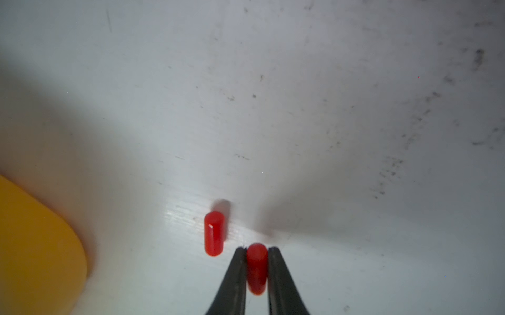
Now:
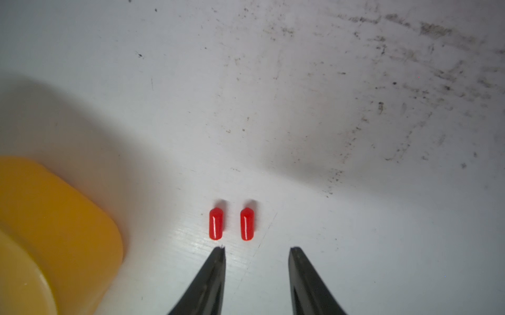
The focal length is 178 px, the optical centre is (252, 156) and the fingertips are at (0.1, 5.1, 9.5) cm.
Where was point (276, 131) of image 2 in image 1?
[305, 99]
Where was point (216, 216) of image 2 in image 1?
[214, 224]
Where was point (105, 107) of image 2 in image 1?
[47, 64]
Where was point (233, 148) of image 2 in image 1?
[239, 125]
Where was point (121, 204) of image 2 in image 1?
[83, 204]
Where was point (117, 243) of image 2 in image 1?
[79, 253]
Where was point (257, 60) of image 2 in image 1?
out of view
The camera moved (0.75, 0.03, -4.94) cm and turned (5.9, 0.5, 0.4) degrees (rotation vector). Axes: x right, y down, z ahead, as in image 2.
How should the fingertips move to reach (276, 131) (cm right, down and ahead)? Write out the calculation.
Match in image 1: (305, 99)
Lens distortion: small
With the camera's turn undone = (305, 99) rotated by (-5.9, -0.5, -0.4) degrees = (302, 118)
Shift in x = 302 - 276 = 26 px
Pixels from centre = 302 - 252 = 50 px
Depth = (focal length * move right - pixels from centre * move ahead) / shift = (178 * 0.75 - 50 * (-4.94)) / 26 = (133.5 - (-247)) / 26 = 380.5 / 26 = 14.6 cm
Right of the camera = (x - centre x) * depth / focal length = (276 - 252) * 14.6 / 178 = 2.0 cm
Down from the camera = (y - centre y) * depth / focal length = (131 - 156) * 14.6 / 178 = -2.1 cm
Offset = (right, down, depth) - fingertips = (2.0, -2.1, 14.6) - (0.1, 5.1, 9.5) = (1.9, -7.2, 5.1) cm
Would closing now pinch that exact spot? no
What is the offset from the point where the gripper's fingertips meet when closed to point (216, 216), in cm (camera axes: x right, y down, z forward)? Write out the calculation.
Match in image 1: (214, 224)
Lens distortion: small
With the camera's turn undone = (214, 224) rotated by (-5.9, -0.5, -0.4) degrees = (211, 246)
Shift in y = 246 - 216 = 30 px
Pixels from centre = 246 - 156 = 90 px
Depth = (focal length * move down - pixels from centre * move ahead) / shift = (178 * 0.03 - 90 * (-4.94)) / 30 = (5.34 - (-444.6)) / 30 = 449.94 / 30 = 15.0 cm
Right of the camera: about -3.1 cm
Down from the camera: about 4.7 cm
Offset = (right, down, depth) - fingertips = (-3.1, 4.7, 15.0) - (0.1, 5.1, 9.5) = (-3.2, -0.4, 5.5) cm
Would closing now pinch that exact spot? no
